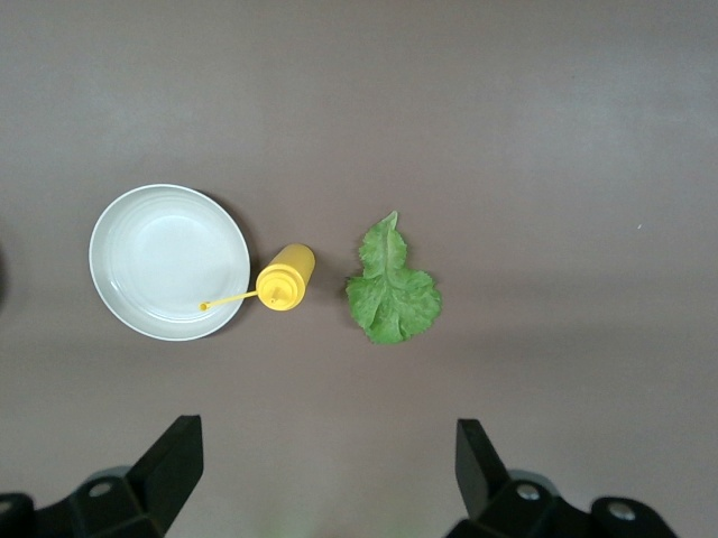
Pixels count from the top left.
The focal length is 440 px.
Prompt: the depth at the surface at (311, 187) in centimetres?
Response: approximately 54.4 cm

Prompt: If I'm looking through this camera, how far away is the surface at (46, 342) in centimetres?
Response: approximately 58.2 cm

Prompt: What's the straight distance from the surface at (330, 111) over to the surface at (638, 179) in centimetres?
Response: approximately 39.8 cm

Prompt: What distance separates the surface at (46, 342) from the surface at (362, 339) in centimetres?
Response: approximately 42.8 cm

Prompt: Is the surface at (287, 479) farther from the camera than the surface at (638, 179), or is it the other way around?
Response: the surface at (287, 479)

